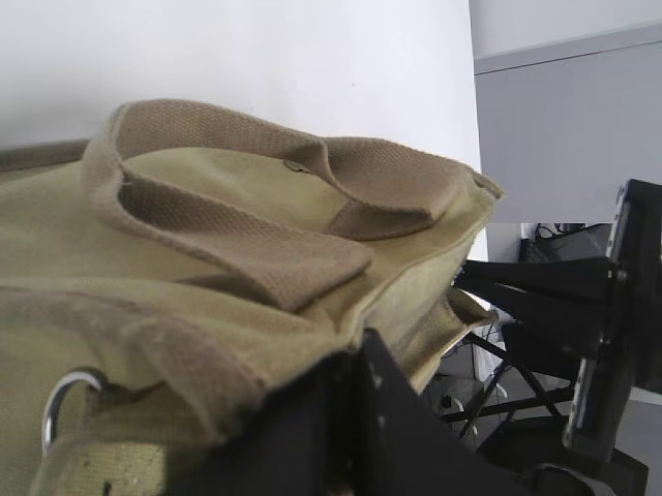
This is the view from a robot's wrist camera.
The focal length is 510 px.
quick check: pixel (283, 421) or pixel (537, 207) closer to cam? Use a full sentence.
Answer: Of pixel (283, 421) and pixel (537, 207), the one in front from the camera's view is pixel (283, 421).
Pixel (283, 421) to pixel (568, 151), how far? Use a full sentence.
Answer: The real-world distance between pixel (283, 421) and pixel (568, 151) is approximately 123.8 cm.
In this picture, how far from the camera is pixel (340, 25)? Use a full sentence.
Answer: The camera sees pixel (340, 25) at a depth of 44.5 cm.
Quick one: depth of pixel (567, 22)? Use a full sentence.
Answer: From the look of it, pixel (567, 22) is 71.3 cm from the camera.
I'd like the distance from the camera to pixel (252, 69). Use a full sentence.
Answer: The depth of pixel (252, 69) is 36.0 cm.
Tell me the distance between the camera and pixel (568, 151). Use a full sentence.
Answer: In this image, the depth of pixel (568, 151) is roughly 116.8 cm.
